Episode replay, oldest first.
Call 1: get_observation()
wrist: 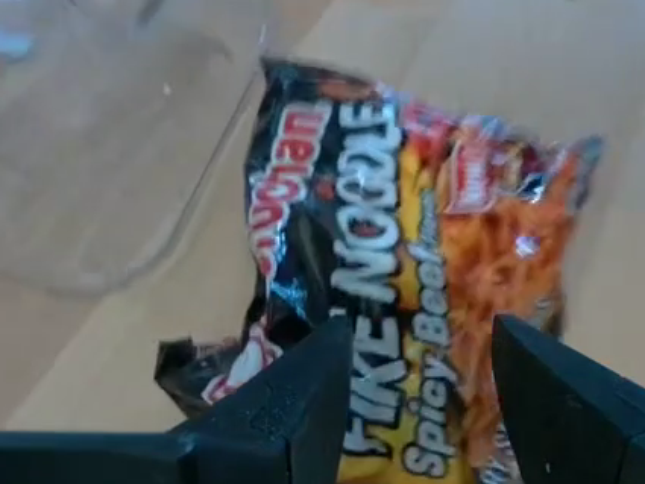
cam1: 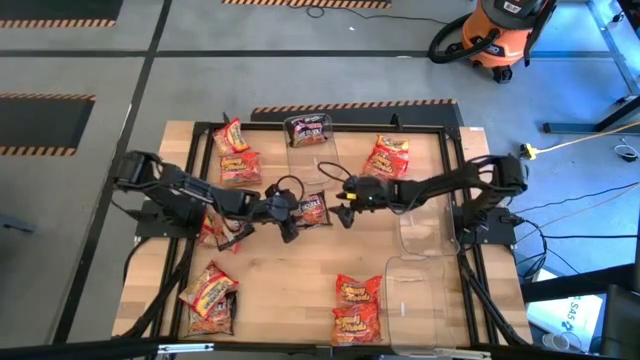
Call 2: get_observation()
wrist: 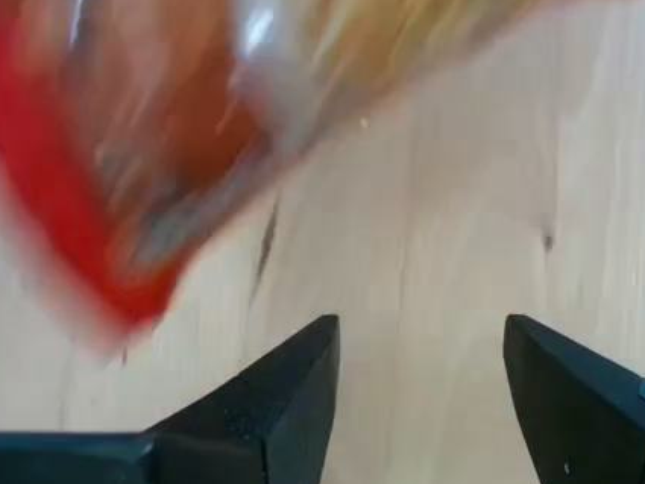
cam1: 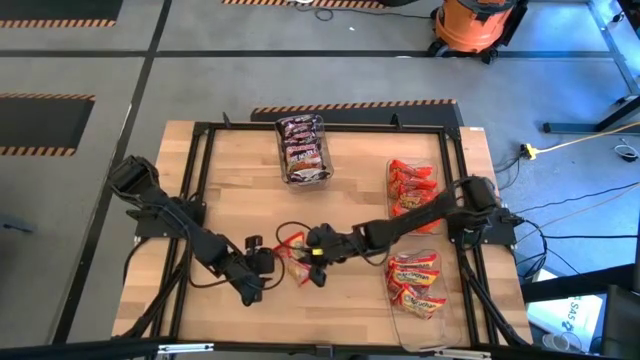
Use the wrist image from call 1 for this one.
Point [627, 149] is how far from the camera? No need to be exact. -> 182 mm
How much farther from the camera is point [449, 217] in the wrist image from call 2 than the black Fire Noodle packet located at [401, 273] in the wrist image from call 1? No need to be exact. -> 32 mm
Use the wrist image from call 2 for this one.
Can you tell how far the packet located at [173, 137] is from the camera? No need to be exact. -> 166 mm
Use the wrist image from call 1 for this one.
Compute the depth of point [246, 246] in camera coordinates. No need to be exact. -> 172 mm
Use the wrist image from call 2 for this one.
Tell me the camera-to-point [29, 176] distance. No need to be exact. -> 166 mm
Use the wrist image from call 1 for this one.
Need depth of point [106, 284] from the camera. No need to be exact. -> 168 mm
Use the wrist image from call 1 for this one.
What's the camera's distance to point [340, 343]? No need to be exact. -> 89 mm
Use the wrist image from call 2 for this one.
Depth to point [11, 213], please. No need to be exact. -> 164 mm
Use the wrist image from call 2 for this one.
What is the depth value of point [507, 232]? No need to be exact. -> 152 mm
